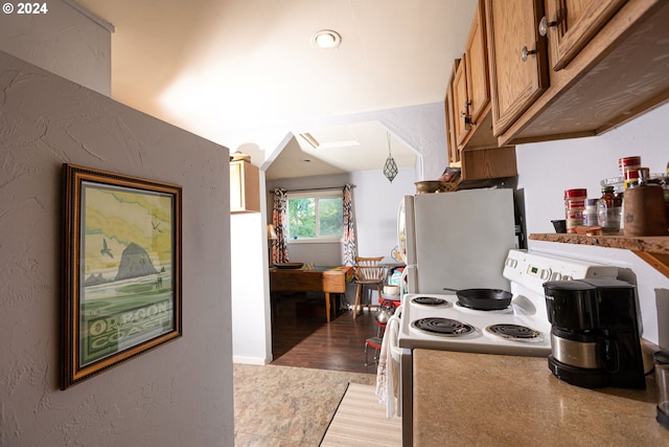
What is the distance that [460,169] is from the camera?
1.91m

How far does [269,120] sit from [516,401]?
279 cm

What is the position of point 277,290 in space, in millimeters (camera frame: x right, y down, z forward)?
(-927, 1089, 4699)

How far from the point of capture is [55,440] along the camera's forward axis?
841 millimetres

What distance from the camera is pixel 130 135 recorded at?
43.3 inches

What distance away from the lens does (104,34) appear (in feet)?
4.82

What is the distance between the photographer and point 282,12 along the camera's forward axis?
4.64 feet

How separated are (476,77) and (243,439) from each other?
2.50 metres

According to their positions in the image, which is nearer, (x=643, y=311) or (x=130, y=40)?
(x=643, y=311)

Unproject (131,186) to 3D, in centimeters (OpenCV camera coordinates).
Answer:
(-76, -14, 108)

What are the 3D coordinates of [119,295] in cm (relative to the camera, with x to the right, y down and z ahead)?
(-77, 26, 103)

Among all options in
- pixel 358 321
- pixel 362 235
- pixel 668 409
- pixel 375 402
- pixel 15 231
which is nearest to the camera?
pixel 668 409

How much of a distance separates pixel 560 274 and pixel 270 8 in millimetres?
1709

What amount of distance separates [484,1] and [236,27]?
3.84 feet

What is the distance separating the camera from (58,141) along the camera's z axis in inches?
34.4

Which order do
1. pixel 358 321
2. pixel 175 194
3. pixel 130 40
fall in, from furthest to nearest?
pixel 358 321
pixel 130 40
pixel 175 194

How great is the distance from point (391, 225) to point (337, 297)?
159 cm

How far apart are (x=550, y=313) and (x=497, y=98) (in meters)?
0.72

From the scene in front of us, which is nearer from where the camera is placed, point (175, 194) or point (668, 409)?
point (668, 409)

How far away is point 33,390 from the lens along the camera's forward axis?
80cm

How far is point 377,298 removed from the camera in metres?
5.01

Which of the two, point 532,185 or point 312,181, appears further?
point 312,181

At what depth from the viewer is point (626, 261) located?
3.05 feet
